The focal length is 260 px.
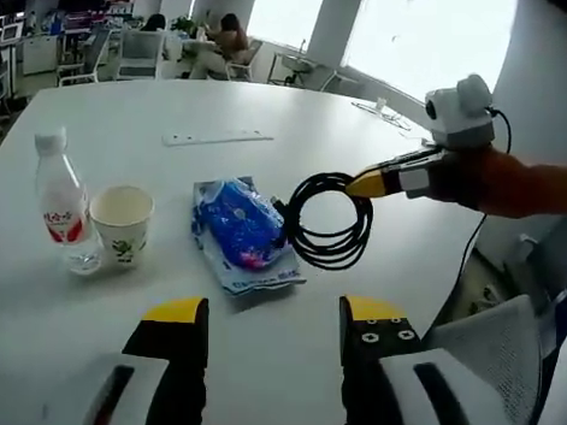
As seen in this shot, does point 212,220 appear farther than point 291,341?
Yes

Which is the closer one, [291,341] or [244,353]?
[244,353]

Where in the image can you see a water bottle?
(60, 214)

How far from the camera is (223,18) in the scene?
7.500ft

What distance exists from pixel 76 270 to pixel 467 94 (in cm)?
46.2

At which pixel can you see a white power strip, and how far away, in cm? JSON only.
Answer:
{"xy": [217, 140], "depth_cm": 57.2}

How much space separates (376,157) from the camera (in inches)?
31.23

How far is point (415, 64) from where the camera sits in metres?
2.019

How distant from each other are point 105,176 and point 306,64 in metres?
3.100

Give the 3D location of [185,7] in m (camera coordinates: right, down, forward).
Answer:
(-2.216, -4.610, 4.062)

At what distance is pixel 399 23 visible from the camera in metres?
1.967

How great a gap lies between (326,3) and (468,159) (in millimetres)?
3487

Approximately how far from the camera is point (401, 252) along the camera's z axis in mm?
439

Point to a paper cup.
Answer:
[120, 224]

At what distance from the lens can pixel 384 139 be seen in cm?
101.8

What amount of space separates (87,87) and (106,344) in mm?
938

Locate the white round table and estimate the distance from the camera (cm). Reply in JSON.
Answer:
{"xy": [267, 353], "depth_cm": 24.3}

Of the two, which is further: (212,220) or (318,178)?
(212,220)

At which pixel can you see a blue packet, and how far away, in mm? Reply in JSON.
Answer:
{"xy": [240, 240], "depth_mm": 328}

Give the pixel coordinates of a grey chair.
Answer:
(491, 341)

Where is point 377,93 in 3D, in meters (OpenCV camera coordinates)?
(1.027, -1.257, 2.382)

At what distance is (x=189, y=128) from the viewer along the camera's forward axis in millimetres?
584

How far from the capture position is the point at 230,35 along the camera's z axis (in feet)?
7.852
